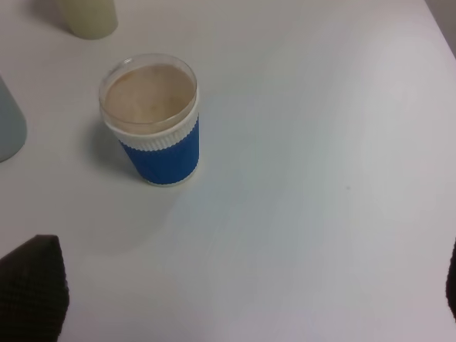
Printed on a clear overhead transparency and flipped over, which side of the cup would the bottle seen at x=12, y=122 show up on, right or left?

right

If the camera were centred on the bottle seen at x=12, y=122 and should pan to centre the cup, which pan direction would be an error, left or right?

left

